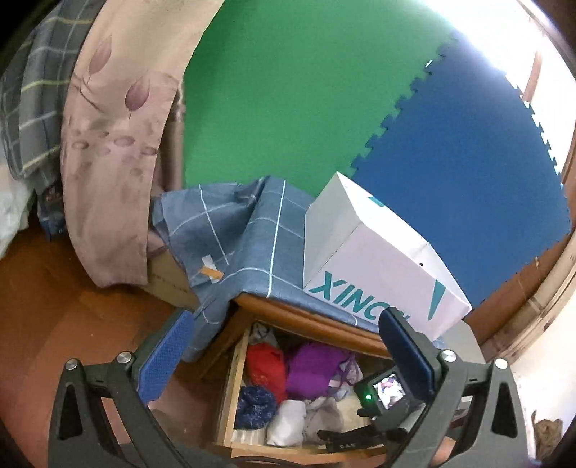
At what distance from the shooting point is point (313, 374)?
1.164ft

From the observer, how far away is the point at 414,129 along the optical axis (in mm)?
486

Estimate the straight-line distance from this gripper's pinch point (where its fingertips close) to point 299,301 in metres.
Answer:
0.127

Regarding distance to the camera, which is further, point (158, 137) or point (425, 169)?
point (425, 169)

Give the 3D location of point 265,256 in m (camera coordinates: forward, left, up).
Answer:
(0.285, 0.028, -0.015)

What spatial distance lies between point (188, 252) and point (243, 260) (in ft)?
1.005

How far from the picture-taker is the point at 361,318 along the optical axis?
0.287 metres

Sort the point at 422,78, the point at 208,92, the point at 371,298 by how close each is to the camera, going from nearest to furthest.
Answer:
the point at 371,298, the point at 422,78, the point at 208,92

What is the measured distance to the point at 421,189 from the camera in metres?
0.577

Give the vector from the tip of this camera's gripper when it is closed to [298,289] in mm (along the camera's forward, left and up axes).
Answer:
(139, -15, -20)

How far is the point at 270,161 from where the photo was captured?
60.4 centimetres

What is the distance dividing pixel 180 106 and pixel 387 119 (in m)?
0.589

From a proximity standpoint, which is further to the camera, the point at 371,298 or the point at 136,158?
the point at 136,158

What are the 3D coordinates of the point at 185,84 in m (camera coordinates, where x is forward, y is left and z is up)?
(0.491, 0.306, 0.487)

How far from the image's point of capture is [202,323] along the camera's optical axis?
288 mm

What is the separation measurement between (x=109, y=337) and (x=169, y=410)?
0.262 meters

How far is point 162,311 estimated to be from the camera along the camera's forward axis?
604mm

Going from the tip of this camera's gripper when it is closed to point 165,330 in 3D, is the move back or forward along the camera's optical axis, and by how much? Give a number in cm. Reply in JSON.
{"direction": "back", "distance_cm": 4.7}

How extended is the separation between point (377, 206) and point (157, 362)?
45.6cm

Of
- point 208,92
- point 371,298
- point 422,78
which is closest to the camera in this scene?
point 371,298

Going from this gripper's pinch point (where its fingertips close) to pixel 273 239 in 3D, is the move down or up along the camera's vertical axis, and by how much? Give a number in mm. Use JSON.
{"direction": "up", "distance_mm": 42}

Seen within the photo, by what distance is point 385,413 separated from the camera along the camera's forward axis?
8.37 inches

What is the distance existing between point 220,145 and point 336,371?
65.4 cm

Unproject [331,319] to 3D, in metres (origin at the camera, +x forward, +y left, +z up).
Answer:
(0.266, -0.056, -0.094)

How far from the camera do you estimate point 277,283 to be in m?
0.255

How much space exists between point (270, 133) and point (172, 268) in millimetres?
464

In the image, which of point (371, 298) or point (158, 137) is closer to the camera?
point (371, 298)
